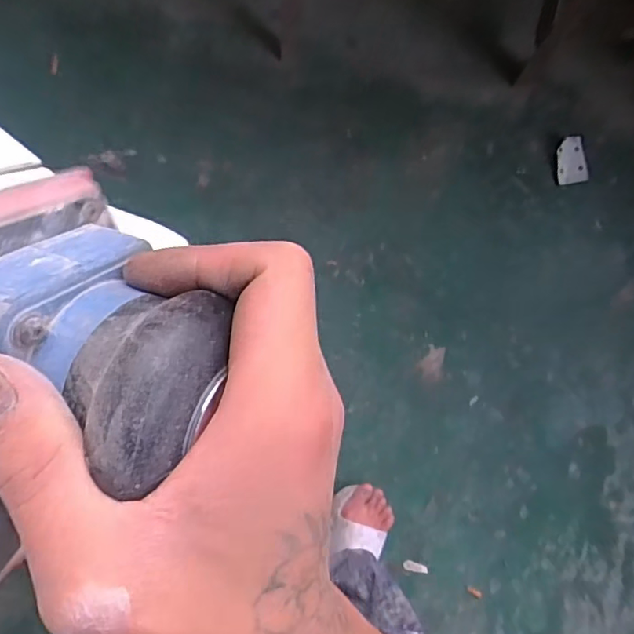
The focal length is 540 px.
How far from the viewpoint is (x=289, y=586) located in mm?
144

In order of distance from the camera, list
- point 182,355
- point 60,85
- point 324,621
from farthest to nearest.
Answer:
point 60,85 → point 324,621 → point 182,355

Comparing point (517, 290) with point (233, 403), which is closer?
point (233, 403)

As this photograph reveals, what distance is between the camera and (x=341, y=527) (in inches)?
39.52

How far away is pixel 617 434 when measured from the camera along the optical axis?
3.580 feet

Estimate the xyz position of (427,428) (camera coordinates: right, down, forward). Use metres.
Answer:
(0.220, 0.223, 1.077)

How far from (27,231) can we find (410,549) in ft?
3.532

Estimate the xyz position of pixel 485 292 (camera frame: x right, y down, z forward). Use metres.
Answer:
(0.349, -0.051, 1.120)

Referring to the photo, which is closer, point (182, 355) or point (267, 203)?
point (182, 355)

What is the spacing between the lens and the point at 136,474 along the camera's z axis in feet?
0.430

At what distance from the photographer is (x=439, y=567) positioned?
108.7 cm

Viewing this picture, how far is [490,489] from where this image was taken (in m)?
1.084

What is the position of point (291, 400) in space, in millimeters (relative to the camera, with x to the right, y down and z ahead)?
(-7, 22, 139)

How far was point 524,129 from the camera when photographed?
43.31 inches

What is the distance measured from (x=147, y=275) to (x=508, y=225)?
1076mm

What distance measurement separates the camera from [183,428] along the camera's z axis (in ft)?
0.450

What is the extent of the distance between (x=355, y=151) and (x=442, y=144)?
18.0cm

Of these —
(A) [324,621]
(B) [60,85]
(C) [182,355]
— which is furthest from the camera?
(B) [60,85]

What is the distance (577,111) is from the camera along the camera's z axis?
1135mm

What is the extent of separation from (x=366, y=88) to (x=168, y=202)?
0.452 m

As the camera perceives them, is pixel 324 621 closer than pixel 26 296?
No

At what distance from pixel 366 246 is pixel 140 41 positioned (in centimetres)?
58.4

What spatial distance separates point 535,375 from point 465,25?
70.2cm
